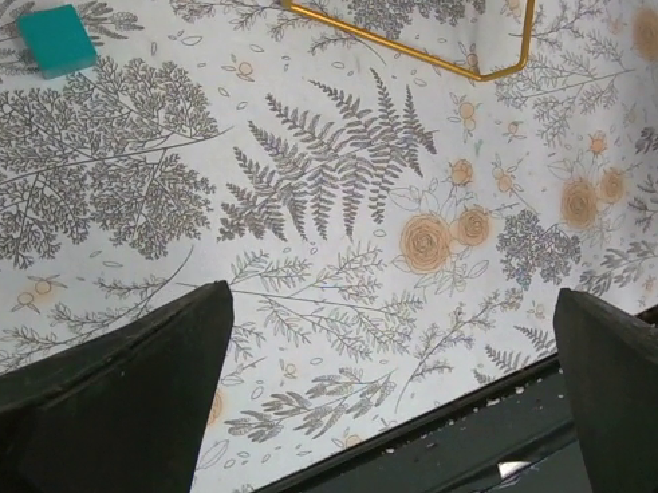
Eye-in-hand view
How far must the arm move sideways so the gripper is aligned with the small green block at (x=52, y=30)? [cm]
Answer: Maybe 15.9 centimeters to the left.
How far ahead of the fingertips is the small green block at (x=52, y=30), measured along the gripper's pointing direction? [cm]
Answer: Roughly 15.9 centimeters.
